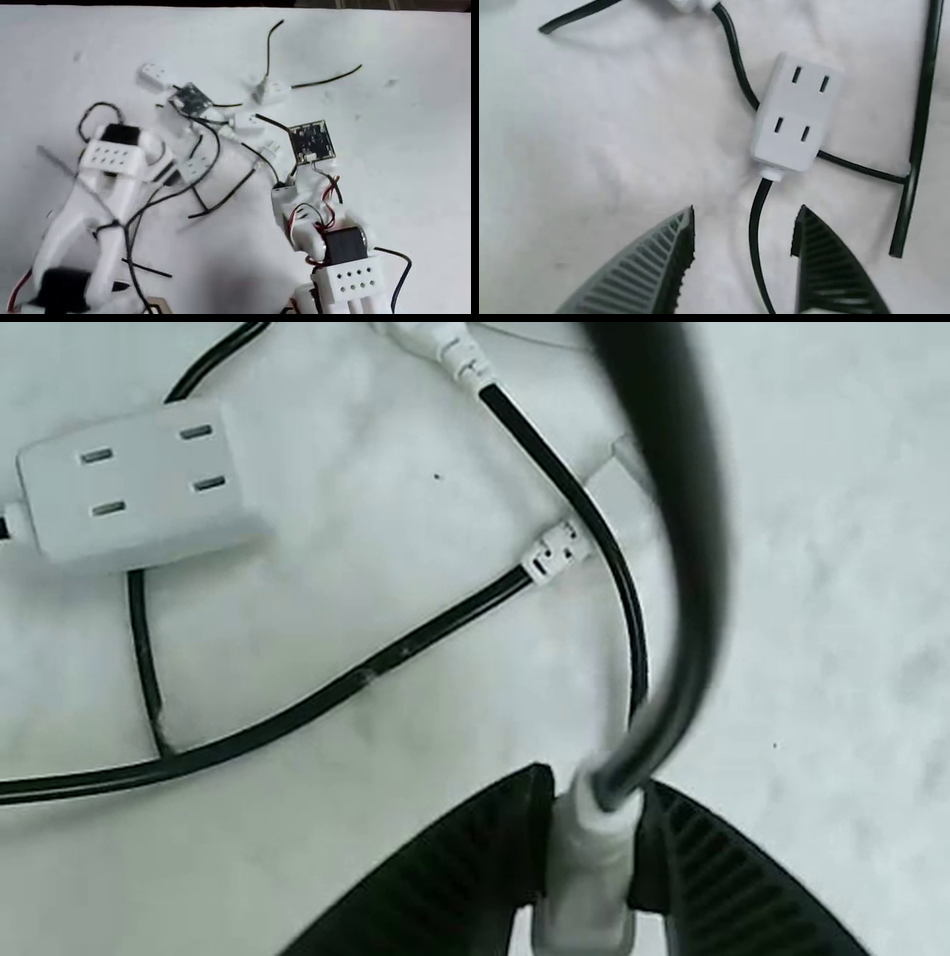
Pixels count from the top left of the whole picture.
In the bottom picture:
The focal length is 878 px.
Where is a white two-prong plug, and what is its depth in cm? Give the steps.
Pixel: (583, 902)
Edge pixels: (548, 864), (630, 876)
Apparent span = sqrt((630 - 548)^2 + (876 - 864)^2) = 83 px
Physical span ≈ 1.2 cm
Distance = focal length * physical span / apparent span = 878 * 1.2 / 83 = 12.7 cm
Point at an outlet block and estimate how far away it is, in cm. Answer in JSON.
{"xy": [144, 485], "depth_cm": 19.4}
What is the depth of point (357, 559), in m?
0.216
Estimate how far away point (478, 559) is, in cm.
21.5
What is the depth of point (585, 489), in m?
0.208
